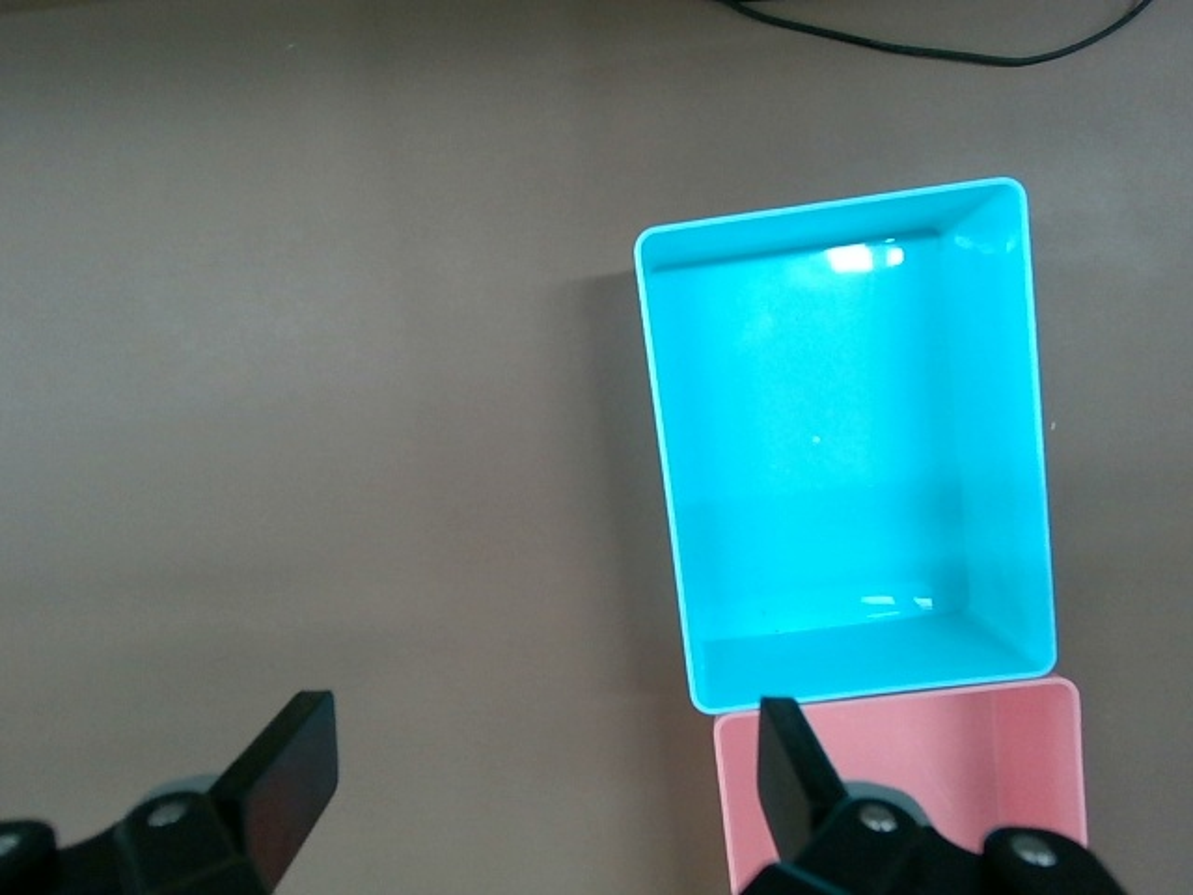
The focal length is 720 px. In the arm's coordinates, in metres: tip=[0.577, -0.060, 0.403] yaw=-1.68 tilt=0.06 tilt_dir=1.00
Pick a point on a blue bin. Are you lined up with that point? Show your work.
Blue bin: pixel (839, 467)
Where the gripper would land: (612, 481)
Gap right in the image ~ 0.177 m
Gap up in the image ~ 0.010 m
Image right, in the arm's axes = (cos(yaw), sin(yaw)) = (cos(-1.68), sin(-1.68)) = (-0.109, -0.994)
Image up, in the arm's axes = (-sin(yaw), cos(yaw)) = (0.994, -0.109)
Move = gap right * image right + gap up * image up = 0.177 * (-0.109, -0.994) + 0.010 * (0.994, -0.109) = (-0.009, -0.177) m
Target = tip + move = (0.577, -0.060) + (-0.009, -0.177) = (0.568, -0.237) m
Length of the move = sqrt((-0.009)**2 + (-0.177)**2) = 0.177 m
Lined up (within 0.02 m)? 0.177 >= 0.02, so no
